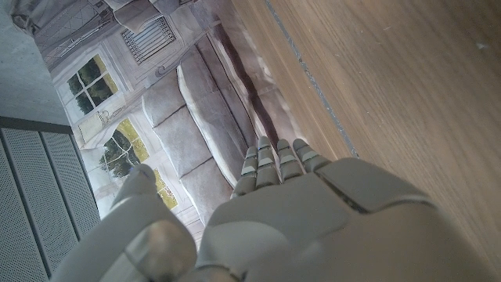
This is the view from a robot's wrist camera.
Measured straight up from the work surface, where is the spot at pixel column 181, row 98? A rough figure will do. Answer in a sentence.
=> Its height is 31 cm.
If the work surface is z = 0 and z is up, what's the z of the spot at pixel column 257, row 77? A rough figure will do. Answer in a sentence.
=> It's 5 cm up.
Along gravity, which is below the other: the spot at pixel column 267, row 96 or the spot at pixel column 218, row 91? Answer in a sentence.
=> The spot at pixel column 267, row 96 is lower.
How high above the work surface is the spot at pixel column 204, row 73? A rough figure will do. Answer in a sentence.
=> Its height is 20 cm.
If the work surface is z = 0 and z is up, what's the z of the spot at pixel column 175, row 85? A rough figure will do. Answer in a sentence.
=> Its height is 31 cm.
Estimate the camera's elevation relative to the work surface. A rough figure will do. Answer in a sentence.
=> The camera is at 15 cm.
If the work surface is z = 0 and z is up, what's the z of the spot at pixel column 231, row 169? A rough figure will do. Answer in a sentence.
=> Its height is 26 cm.
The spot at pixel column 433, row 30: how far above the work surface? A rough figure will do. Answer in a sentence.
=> Its height is 0 cm.
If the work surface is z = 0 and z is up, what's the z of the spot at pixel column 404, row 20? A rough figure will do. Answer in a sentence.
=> It's 0 cm up.
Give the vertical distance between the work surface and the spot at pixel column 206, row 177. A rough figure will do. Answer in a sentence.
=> It's 34 cm up.
